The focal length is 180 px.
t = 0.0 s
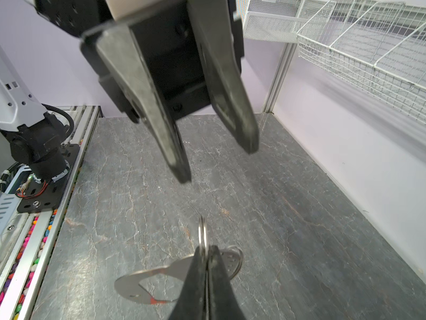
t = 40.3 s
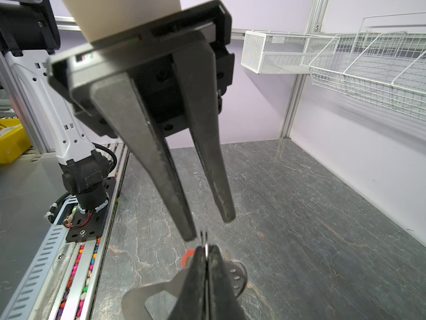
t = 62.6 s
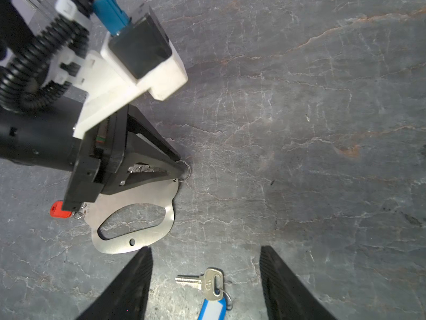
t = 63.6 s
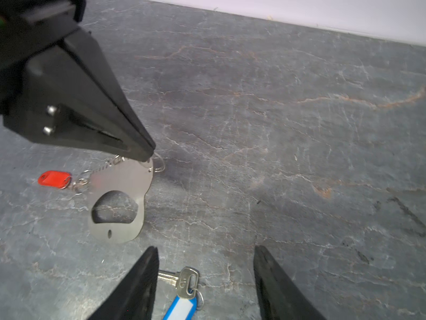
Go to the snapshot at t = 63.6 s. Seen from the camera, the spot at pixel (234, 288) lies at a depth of 7.2 inches.
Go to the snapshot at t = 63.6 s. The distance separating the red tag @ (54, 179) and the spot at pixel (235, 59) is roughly 13.7 inches.
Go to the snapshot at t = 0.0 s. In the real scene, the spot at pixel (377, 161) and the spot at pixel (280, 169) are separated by 9.2 inches, point to point.
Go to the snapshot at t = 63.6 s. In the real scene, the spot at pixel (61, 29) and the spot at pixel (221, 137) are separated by 7.7 inches, point to point.
